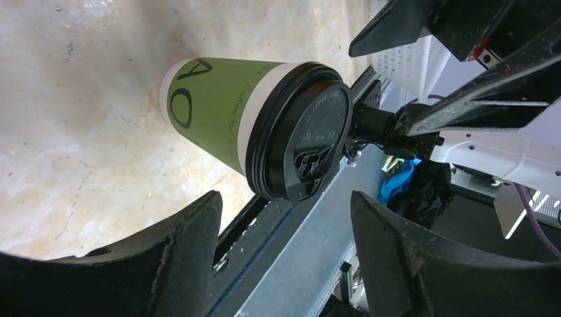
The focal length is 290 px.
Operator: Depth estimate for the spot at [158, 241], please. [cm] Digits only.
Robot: 8.0
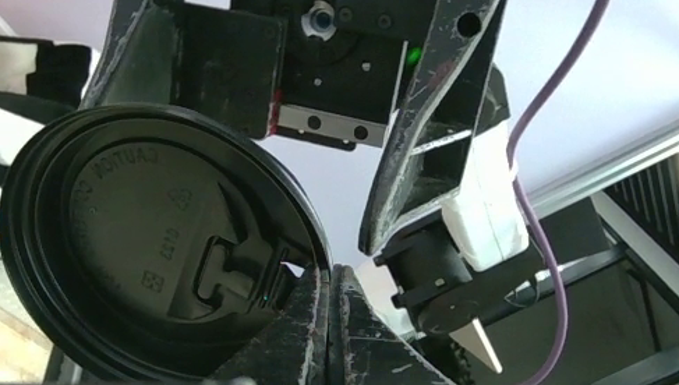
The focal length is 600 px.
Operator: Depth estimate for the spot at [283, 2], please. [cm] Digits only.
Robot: 24.6
